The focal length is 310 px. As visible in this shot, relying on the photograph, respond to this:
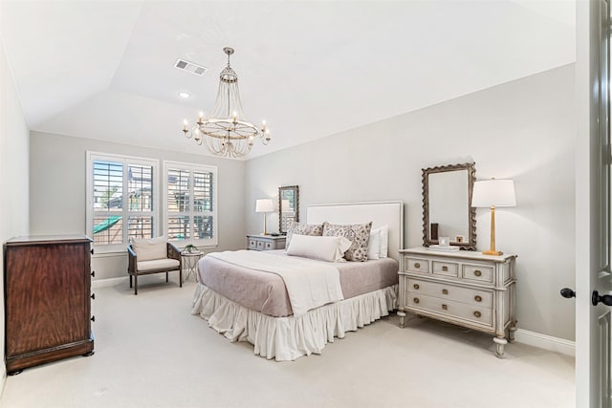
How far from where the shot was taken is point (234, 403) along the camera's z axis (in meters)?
2.03

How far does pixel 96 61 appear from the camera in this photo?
3.09 m

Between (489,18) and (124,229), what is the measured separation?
604 centimetres

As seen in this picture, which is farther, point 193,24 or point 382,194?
point 382,194

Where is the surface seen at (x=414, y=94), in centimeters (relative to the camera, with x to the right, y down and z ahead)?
(130, -132, 370)

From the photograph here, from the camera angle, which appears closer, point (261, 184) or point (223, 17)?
point (223, 17)

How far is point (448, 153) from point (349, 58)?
158 cm

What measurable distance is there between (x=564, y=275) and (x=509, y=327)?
0.68 m

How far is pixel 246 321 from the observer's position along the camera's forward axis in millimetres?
3000

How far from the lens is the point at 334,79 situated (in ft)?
12.7

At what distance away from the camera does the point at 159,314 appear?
3811 millimetres

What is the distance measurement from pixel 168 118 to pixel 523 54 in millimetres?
4999

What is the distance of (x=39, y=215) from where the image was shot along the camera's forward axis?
4.76 m

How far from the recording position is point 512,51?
9.34ft

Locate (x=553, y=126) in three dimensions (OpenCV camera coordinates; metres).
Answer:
(2.28, -0.72, 2.84)

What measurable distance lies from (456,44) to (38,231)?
6150 millimetres

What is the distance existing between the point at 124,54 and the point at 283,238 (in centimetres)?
353

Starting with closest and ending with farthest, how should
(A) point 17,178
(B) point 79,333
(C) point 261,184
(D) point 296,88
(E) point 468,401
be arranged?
(E) point 468,401
(B) point 79,333
(A) point 17,178
(D) point 296,88
(C) point 261,184

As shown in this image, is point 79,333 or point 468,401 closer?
point 468,401

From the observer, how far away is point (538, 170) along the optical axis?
115 inches

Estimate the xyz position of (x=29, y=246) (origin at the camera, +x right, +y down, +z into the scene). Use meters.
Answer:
(-2.23, 0.34, 2.48)

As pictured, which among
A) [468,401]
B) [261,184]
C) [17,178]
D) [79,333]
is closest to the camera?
[468,401]

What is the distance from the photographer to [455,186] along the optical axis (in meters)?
3.50
